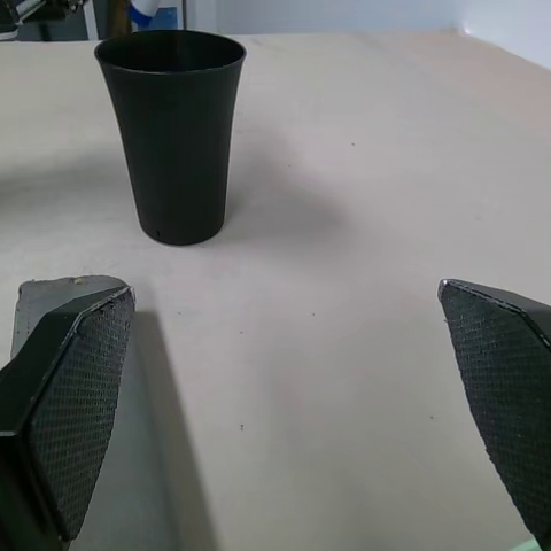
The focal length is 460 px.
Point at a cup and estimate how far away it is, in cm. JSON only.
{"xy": [173, 138], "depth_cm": 25.4}
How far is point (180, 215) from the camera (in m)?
0.29
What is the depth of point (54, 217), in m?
0.33
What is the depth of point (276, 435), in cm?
20.8
